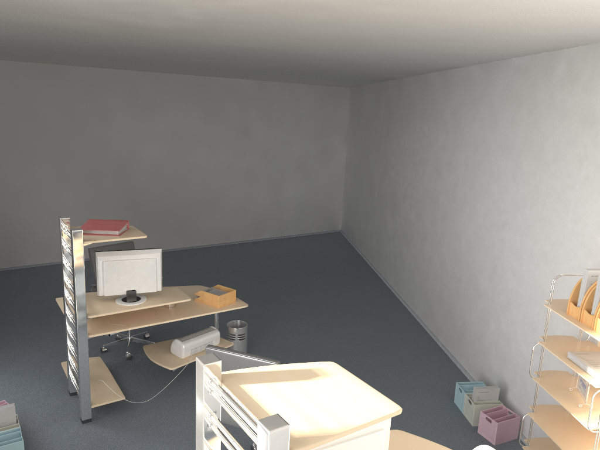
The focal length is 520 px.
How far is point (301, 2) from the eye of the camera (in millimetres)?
2501

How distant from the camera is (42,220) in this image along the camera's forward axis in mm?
7847

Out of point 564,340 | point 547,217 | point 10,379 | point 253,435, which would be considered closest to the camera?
point 253,435

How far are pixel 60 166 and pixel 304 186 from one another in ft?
14.8

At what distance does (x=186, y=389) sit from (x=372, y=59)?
3515 millimetres

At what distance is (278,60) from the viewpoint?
542 centimetres

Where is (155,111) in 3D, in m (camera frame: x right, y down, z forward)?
(-2.35, -1.86, 8.47)

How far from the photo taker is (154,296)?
4.41 metres

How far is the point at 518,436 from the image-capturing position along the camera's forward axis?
13.7ft

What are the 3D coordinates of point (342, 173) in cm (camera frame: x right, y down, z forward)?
(89, -108, 1091)

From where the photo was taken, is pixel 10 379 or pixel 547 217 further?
pixel 10 379

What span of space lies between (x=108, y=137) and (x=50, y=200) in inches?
51.1

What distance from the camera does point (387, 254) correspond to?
25.8 ft

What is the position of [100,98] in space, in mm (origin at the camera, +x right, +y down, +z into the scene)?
(-3058, -1944, 7964)

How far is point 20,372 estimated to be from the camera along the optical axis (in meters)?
4.83

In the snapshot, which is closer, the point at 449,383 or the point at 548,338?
the point at 548,338

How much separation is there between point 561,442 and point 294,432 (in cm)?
220

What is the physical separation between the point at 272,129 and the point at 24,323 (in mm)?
5483

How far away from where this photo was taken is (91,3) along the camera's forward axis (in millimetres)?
2777

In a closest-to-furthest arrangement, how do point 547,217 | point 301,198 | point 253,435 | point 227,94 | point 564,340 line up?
1. point 253,435
2. point 564,340
3. point 547,217
4. point 227,94
5. point 301,198

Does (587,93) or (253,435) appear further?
(587,93)

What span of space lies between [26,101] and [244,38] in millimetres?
4961

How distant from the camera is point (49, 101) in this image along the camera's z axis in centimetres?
758
